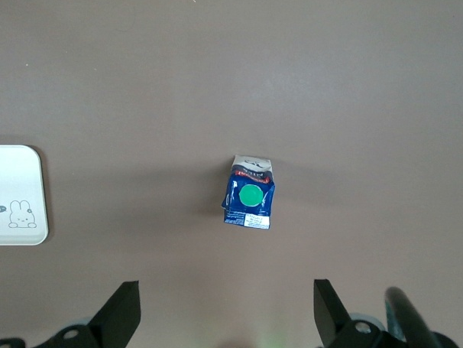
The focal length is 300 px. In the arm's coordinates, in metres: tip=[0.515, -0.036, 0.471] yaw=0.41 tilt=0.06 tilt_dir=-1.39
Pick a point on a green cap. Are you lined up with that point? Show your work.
Green cap: at (250, 194)
Going straight down, the gripper lands at: (239, 184)
Offset right in the picture ≈ 0.015 m
Offset up in the picture ≈ -0.013 m
Picture right, in the arm's axes = (cos(yaw), sin(yaw)) = (cos(0.41), sin(0.41)) = (0.917, 0.399)
Picture up, in the arm's axes = (-sin(yaw), cos(yaw)) = (-0.399, 0.917)
Move = offset right × picture right + offset up × picture up = 0.015 × (0.917, 0.399) + (-0.013) × (-0.399, 0.917) = (0.019, -0.006) m
Goal = tip + move = (0.515, -0.036) + (0.019, -0.006) = (0.534, -0.042) m
Distance to move = √(0.019² + (-0.006)²) = 0.01992 m
Lined up (within 0.02 m)? 0.01992 < 0.02, so yes
